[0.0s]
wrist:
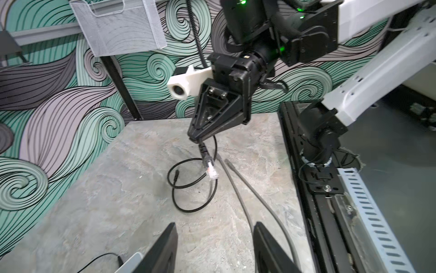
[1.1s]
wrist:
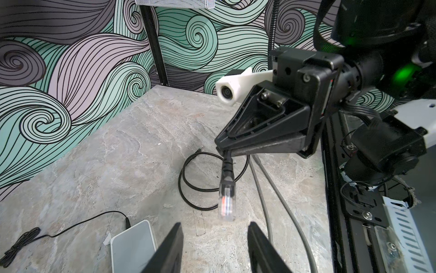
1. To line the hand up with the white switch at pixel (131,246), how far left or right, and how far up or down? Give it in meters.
The move is 0.146 m to the left and 0.193 m down.
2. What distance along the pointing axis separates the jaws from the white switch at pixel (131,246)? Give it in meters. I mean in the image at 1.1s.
Estimated 0.106 m.
